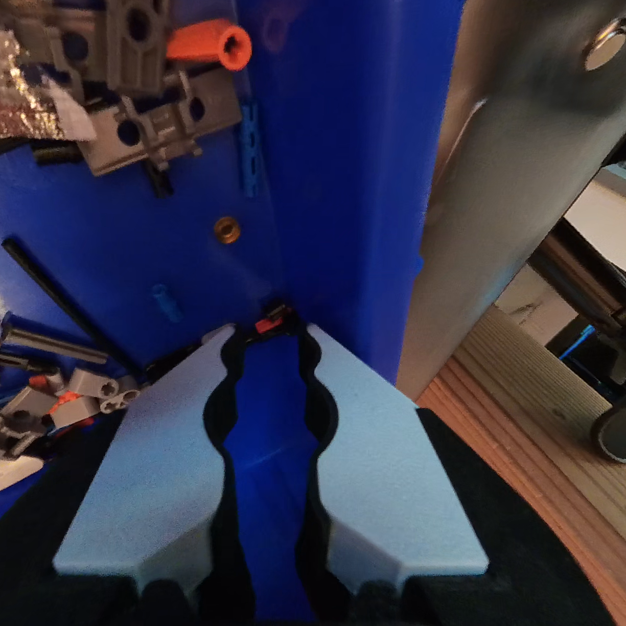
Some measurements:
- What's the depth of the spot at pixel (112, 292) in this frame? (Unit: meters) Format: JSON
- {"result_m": 0.121}
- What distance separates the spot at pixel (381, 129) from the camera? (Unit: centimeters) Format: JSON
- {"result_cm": 7.6}
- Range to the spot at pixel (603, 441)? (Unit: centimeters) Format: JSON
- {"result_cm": 32.5}
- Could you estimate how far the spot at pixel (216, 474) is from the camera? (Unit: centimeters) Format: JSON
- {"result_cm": 7.3}
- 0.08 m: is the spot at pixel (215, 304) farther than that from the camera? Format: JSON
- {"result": true}
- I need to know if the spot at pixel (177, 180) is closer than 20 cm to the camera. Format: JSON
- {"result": true}
